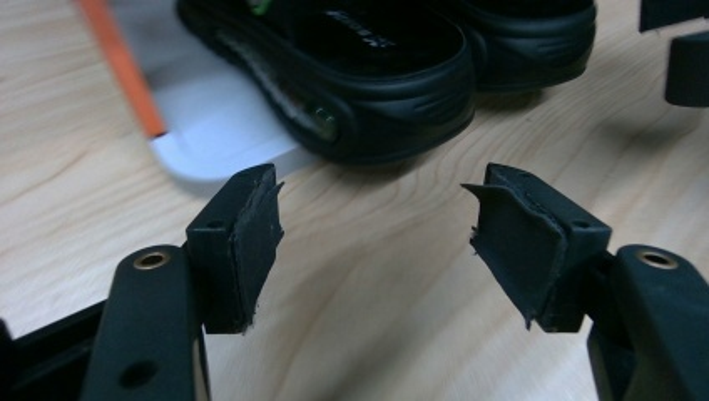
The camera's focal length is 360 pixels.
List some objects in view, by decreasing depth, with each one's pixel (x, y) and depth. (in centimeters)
1. white plastic board: [219, 124]; 14.2 cm
2. black clog shoe: [522, 44]; 13.6 cm

